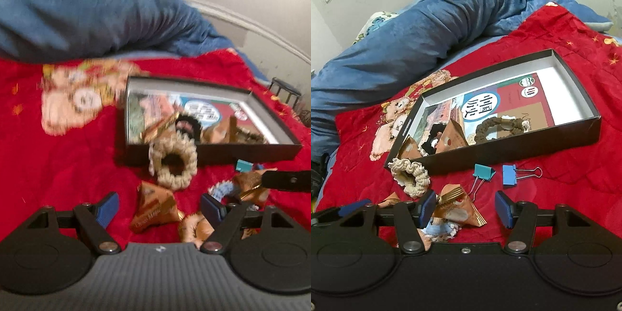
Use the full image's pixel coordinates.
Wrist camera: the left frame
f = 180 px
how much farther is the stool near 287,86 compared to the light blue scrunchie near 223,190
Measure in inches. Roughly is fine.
35
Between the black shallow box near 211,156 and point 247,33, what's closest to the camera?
black shallow box near 211,156
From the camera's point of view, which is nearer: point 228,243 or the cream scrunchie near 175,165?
point 228,243
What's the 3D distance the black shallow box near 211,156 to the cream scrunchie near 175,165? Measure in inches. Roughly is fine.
2
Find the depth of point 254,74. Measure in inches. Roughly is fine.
25
